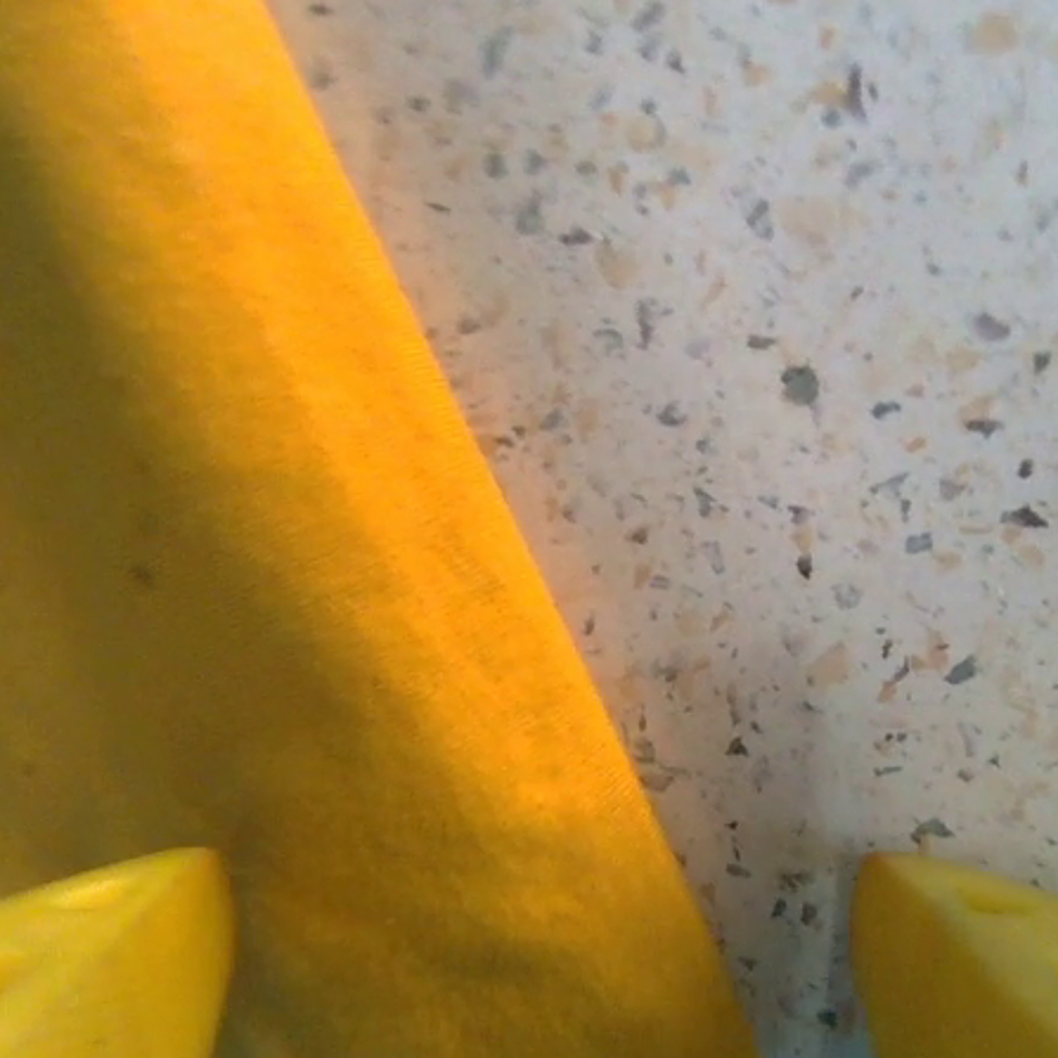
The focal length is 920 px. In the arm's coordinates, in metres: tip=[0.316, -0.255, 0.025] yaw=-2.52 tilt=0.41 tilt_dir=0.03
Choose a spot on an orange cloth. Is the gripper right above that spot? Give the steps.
Orange cloth: pixel (124, 474)
Where the gripper would land: (537, 905)
Offset right in the image ≈ -0.046 m
Offset up in the image ≈ 0.042 m
Image right, in the arm's axes = (cos(yaw), sin(yaw)) = (cos(-2.52), sin(-2.52)) = (-0.813, -0.582)
Image up, in the arm's axes = (-sin(yaw), cos(yaw)) = (0.582, -0.813)
Move = offset right · image right + offset up · image up = -0.046 · (-0.813, -0.582) + 0.042 · (0.582, -0.813) = (0.062, -0.007) m
New position = tip + move = (0.316, -0.255) + (0.062, -0.007) = (0.378, -0.262) m
Distance to move = √(0.062² + (-0.007)²) = 0.062 m
Lined up (within 0.02 m)? 0.062 ≥ 0.02, so no
